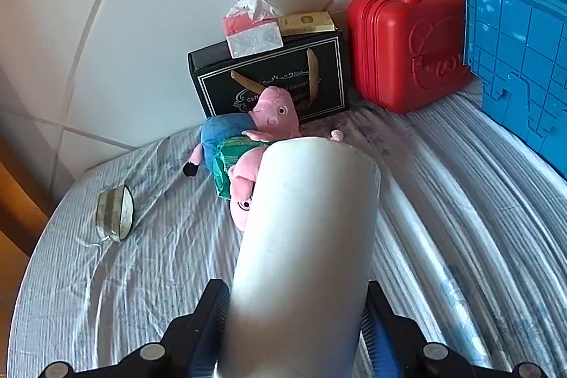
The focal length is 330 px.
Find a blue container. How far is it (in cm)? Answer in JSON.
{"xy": [548, 52], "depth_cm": 34.3}
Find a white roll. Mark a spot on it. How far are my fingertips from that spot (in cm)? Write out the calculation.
Where the fingertips would meet: pixel (290, 290), depth ≈ 13.1 cm
White roll: pixel (301, 275), depth ≈ 9.1 cm
Forward = object depth − fingertip depth = 9.1 − 13.1 = -4.0 cm
Right of the fingertips ≈ 0.3 cm
Down from the fingertips ≈ -1.5 cm
Distance = √(forward² + right² + down²) = √((-4.0)² + 0.3² + (-1.5)²) = 4.3 cm
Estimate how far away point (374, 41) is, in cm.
52.0
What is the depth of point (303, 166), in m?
0.103
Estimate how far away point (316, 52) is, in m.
0.555
